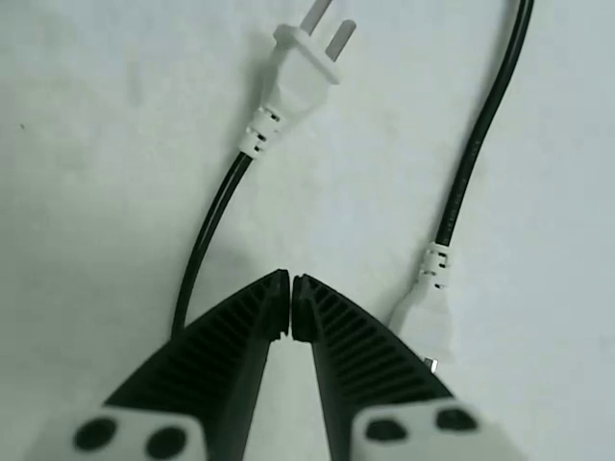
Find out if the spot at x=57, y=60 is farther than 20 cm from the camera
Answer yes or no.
No
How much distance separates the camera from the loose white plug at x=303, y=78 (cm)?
About 13.7 cm from the camera.
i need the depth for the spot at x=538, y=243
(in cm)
It's roughly 16.7 cm from the lens.
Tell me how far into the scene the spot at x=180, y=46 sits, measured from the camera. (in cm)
Maybe 14.7 cm.
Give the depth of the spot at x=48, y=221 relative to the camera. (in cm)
Roughly 14.1 cm.
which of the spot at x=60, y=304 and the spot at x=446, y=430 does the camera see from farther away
It would be the spot at x=60, y=304.
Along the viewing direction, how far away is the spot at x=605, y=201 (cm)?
That's 17.1 cm.
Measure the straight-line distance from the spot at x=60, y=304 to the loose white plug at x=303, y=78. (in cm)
roughly 10.6 cm
